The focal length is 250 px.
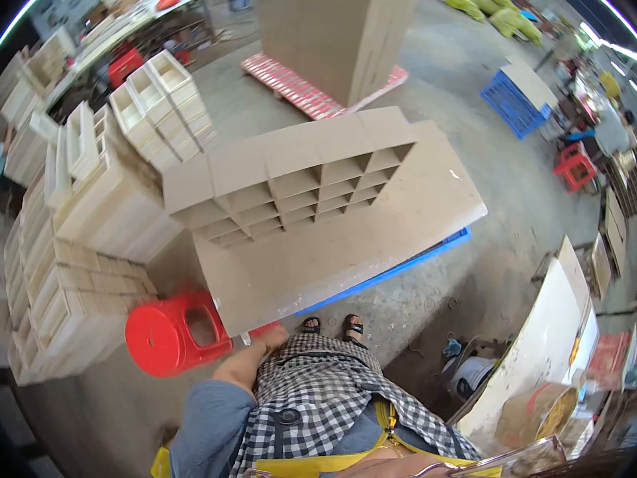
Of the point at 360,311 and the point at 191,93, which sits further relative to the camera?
the point at 360,311

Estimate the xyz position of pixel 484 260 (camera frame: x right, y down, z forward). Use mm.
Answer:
(1103, 149, 1360)

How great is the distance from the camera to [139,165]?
887 millimetres

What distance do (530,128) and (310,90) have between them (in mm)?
2055

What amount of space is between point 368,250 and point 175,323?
78.7cm

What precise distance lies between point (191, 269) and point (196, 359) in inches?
30.87

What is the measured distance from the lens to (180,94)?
0.689 meters

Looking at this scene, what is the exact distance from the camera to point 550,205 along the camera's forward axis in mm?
1390

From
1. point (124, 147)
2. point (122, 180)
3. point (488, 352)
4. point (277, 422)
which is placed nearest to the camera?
point (277, 422)

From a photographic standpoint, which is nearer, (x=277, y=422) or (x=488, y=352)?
(x=277, y=422)

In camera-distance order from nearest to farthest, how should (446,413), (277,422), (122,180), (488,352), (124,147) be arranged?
1. (277,422)
2. (122,180)
3. (124,147)
4. (446,413)
5. (488,352)

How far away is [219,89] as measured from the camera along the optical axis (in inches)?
66.70

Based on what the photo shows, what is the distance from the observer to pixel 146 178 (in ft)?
3.029

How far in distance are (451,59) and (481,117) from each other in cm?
61.6

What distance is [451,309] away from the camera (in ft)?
4.226

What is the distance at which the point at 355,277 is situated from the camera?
85.6 cm

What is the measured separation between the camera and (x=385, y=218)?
90.0 cm

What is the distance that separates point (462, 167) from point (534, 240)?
1145mm

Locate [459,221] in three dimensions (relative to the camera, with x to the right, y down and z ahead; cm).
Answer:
(59.8, -7.3, 91.3)

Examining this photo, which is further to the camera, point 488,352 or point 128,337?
point 488,352

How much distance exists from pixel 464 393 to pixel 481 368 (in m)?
0.150

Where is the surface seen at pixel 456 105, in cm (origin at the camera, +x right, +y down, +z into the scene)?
(110.3, -107.3, 152.1)

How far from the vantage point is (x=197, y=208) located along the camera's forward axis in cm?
47.6
